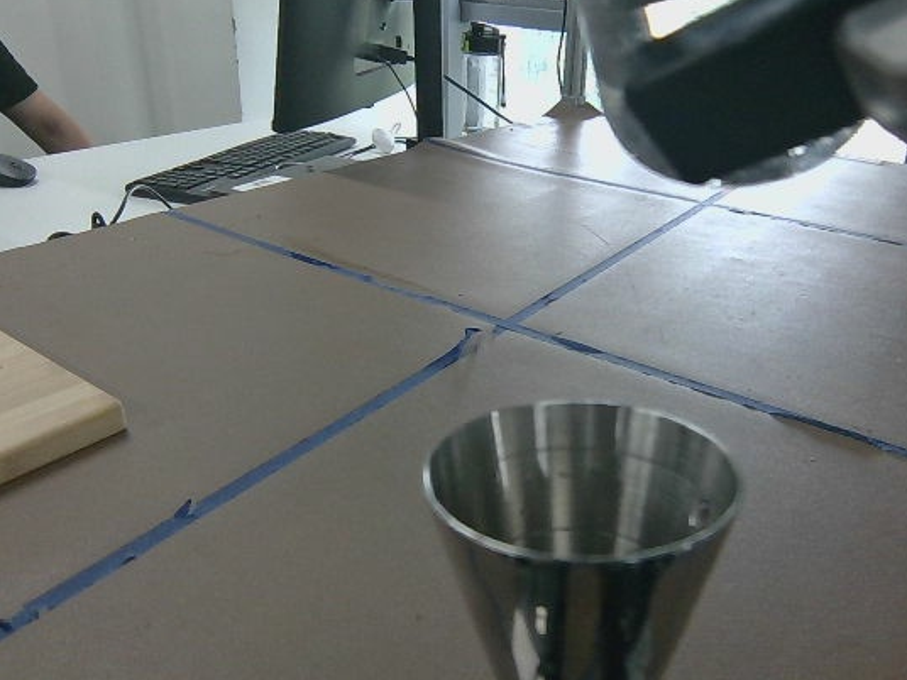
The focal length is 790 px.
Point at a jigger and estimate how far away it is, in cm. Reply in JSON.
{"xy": [586, 513], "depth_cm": 14.5}
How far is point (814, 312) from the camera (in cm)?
61.3
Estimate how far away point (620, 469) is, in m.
0.143
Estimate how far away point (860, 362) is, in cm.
53.7
